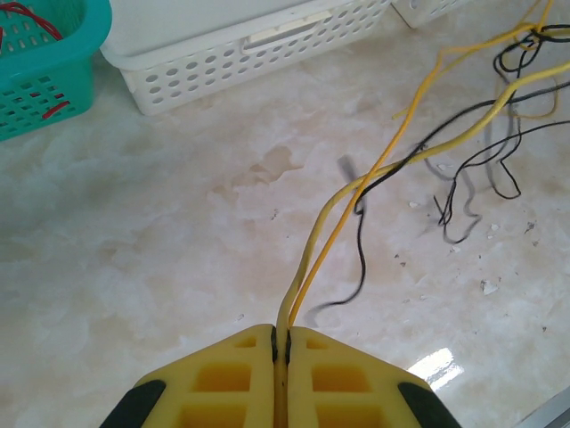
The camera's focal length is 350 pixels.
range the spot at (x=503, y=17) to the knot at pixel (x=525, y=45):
40 mm
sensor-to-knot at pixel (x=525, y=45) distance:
387 mm
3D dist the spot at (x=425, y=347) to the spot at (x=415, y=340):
10 mm
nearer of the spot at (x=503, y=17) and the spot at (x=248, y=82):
the spot at (x=248, y=82)
